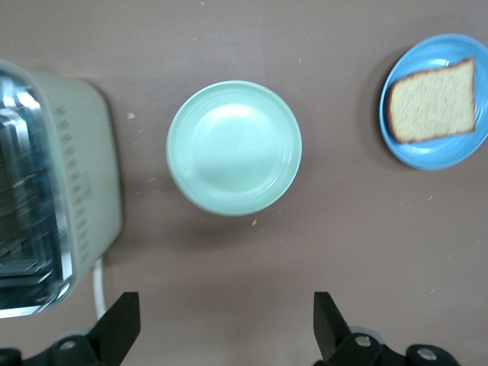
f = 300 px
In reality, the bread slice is 136 millimeters wide.
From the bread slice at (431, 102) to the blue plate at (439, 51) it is 79 millimeters.
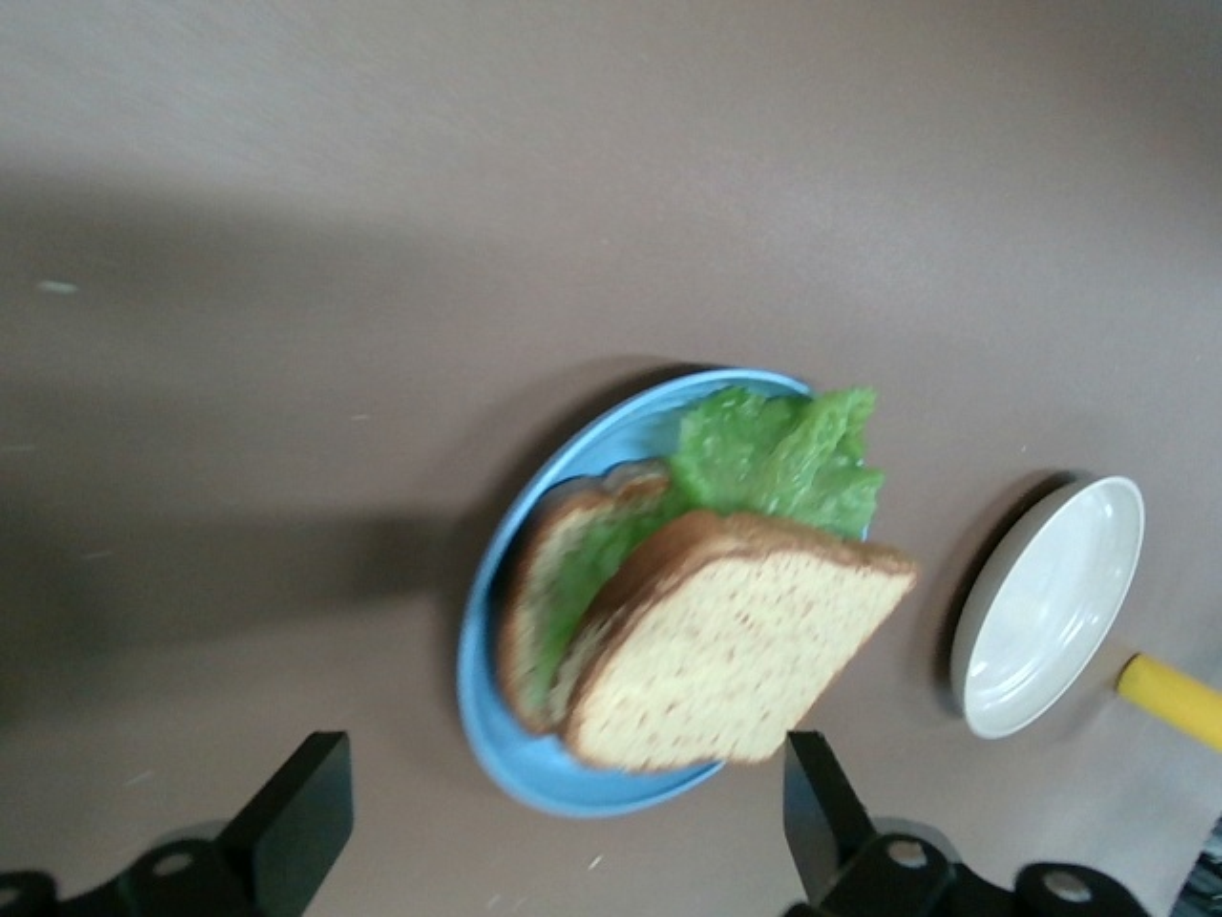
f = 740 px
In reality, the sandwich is 154 millimeters wide.
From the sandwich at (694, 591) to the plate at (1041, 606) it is 422 millimeters.
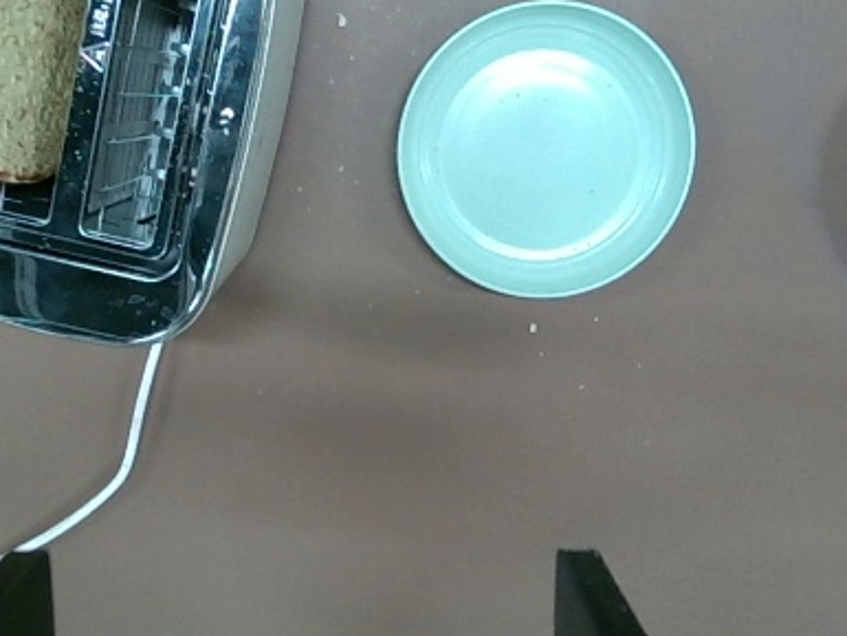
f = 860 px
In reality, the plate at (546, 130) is 197 millimeters wide.
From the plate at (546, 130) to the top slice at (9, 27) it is 353 millimeters.
